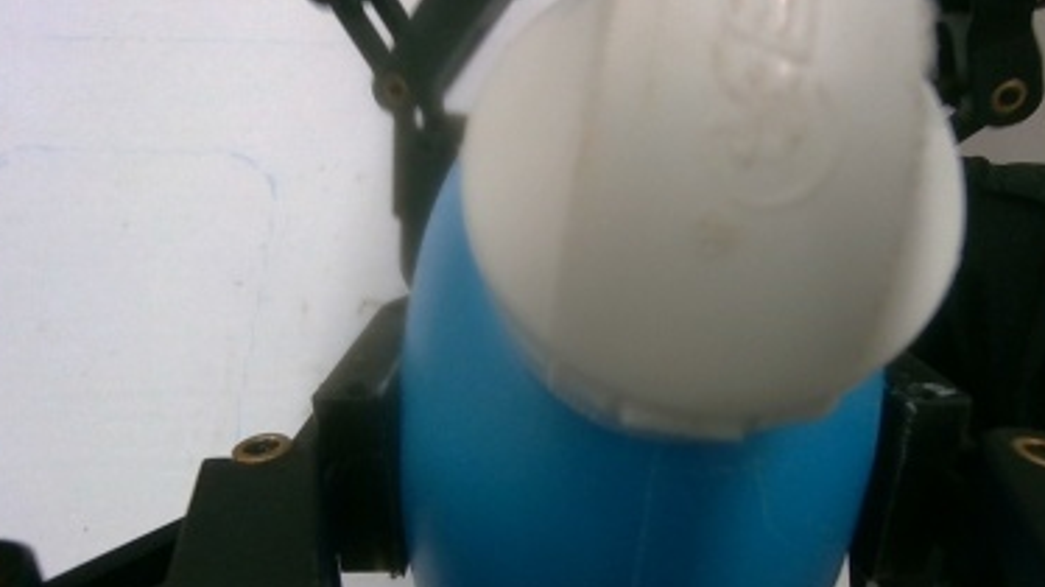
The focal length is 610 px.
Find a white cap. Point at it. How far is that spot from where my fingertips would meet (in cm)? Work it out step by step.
Where the fingertips would meet: pixel (602, 353), depth ≈ 11.4 cm
White cap: pixel (713, 177), depth ≈ 5.6 cm
Ahead = object depth - fingertip depth = 5.6 - 11.4 = -5.8 cm
Right of the fingertips ≈ 0.6 cm
Down from the fingertips ≈ -2.0 cm
Distance = √(ahead² + right² + down²) = √((-5.8)² + 0.6² + (-2.0)²) = 6.2 cm
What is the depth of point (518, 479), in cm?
6.9
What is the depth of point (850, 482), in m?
0.074
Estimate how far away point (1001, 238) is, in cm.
42.4
